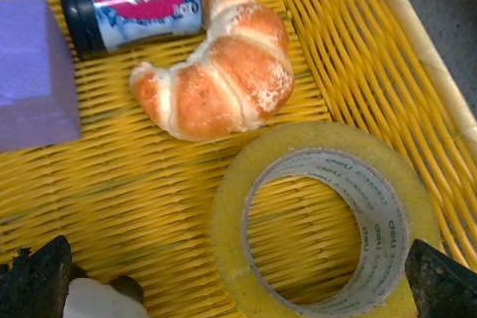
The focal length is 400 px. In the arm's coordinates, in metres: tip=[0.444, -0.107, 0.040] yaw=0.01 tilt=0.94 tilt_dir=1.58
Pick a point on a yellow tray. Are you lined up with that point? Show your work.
Yellow tray: at (128, 191)
Where the gripper would land, going straight down: (208, 307)
Error right in the image: about -0.048 m
Error up in the image: about 0.064 m
Image right, in the arm's axes = (cos(yaw), sin(yaw)) = (cos(0.01), sin(0.01)) = (1.000, 0.010)
Image up, in the arm's axes = (-sin(yaw), cos(yaw)) = (-0.010, 1.000)
Move = error right * image right + error up * image up = -0.048 * (1.000, 0.010) + 0.064 * (-0.010, 1.000) = (-0.049, 0.064) m
Target = tip + move = (0.444, -0.107) + (-0.049, 0.064) = (0.395, -0.043) m
Distance to move = sqrt((-0.049)^2 + 0.064^2) = 0.081 m
Lined up (within 0.02 m)? 0.081 >= 0.02, so no
